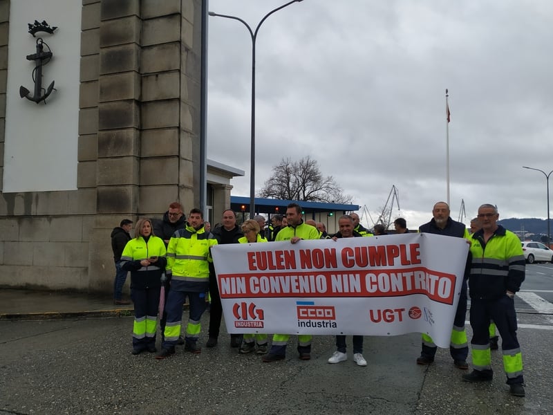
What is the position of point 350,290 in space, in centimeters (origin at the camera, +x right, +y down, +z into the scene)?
(91, 102, 559)

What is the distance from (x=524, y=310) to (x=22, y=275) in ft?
40.0

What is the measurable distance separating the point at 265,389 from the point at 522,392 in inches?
98.3

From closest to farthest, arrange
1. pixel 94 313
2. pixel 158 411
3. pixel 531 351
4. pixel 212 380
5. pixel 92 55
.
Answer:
pixel 158 411
pixel 212 380
pixel 531 351
pixel 94 313
pixel 92 55

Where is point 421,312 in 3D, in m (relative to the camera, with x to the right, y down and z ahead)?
(1.72, 1.24, 5.36)

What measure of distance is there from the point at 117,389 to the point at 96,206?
23.9 feet

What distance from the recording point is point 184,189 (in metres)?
10.8

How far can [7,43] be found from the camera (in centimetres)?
1254

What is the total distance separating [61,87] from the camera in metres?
11.8

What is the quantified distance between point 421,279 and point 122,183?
7825 millimetres

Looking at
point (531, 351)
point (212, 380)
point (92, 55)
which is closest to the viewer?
point (212, 380)

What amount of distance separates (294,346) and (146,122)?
7069 mm

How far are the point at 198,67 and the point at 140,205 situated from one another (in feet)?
12.6

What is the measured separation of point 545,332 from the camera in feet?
23.5

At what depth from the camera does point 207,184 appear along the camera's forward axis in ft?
72.7

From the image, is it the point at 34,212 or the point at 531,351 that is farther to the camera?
the point at 34,212

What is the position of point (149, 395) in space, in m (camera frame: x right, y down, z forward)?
(-1.26, 1.87, 4.49)

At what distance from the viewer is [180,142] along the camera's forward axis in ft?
35.3

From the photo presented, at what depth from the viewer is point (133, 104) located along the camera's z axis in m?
10.9

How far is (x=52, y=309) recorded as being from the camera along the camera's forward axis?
9062mm

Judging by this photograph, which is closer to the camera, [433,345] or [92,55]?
[433,345]

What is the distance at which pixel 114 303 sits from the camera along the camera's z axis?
9.63 m

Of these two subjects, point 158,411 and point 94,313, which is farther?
point 94,313
